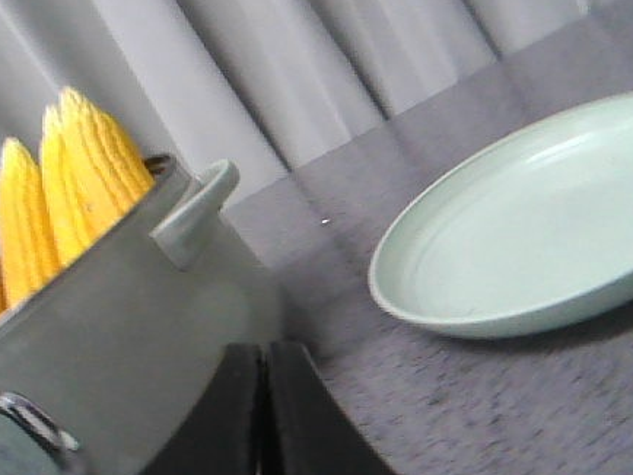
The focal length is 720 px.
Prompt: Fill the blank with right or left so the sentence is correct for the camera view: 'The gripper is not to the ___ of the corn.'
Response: left

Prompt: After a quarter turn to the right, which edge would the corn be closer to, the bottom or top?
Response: top

